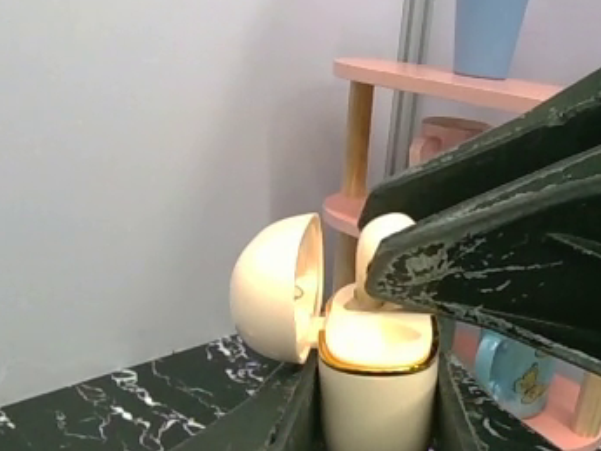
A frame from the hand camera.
Input: Check whether the distance from the camera to point column 438, row 119 is below 190 cm.
Output: Yes.
Input: Check whether the distance from the camera to point column 495, row 223 is below 20 cm.
Output: Yes.
Input: Check whether the distance from the camera to point column 324, row 114 is below 50 cm.
Output: No.
Input: Check whether the distance from the camera to point column 7, row 392 is below 40 cm.
Output: No.
Input: Check whether the distance from the camera to point column 298, row 270 is below 32 cm.
Output: Yes.
Input: Check whether the distance from the camera to point column 436, row 2 is below 50 cm.
Output: No.
Input: Camera-to-point column 356, row 131 range?
Output: ~83.9 cm.
Input: Roughly how far is point column 324, row 114 from point column 356, row 131 in the actual scene?
Output: ~8.4 cm.
